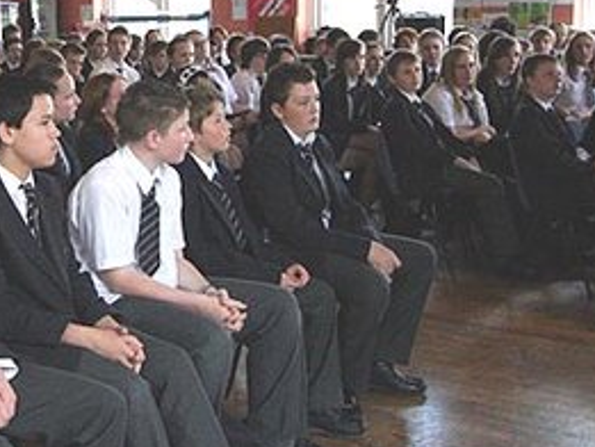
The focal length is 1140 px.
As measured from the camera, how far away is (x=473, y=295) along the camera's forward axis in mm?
5816

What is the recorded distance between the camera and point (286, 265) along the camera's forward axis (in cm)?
393

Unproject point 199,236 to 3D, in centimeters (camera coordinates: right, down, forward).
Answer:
(-33, 4, 380)

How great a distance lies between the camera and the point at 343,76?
23.3 ft

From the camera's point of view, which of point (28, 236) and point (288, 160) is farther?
point (288, 160)

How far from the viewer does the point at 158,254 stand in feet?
11.3

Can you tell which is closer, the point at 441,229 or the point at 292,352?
the point at 292,352

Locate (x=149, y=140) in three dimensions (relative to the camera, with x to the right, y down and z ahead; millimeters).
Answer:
(-436, -245, 3328)

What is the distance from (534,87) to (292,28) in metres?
6.72

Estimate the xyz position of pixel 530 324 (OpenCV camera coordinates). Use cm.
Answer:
(101, 44, 530)

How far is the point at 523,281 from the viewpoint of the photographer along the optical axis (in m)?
6.11

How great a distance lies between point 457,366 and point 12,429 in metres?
2.41

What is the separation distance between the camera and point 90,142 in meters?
5.14

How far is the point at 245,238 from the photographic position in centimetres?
391

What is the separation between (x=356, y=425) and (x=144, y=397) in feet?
4.13

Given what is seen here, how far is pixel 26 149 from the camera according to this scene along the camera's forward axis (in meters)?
3.02

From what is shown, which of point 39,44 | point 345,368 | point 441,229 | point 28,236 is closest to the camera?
point 28,236

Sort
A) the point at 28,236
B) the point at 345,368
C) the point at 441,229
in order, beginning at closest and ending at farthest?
the point at 28,236 → the point at 345,368 → the point at 441,229

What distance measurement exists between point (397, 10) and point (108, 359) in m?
8.92

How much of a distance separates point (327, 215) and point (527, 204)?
6.77ft

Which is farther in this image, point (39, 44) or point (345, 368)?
point (39, 44)

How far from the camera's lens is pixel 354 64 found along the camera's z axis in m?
7.07

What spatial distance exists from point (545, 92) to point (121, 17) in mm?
8705
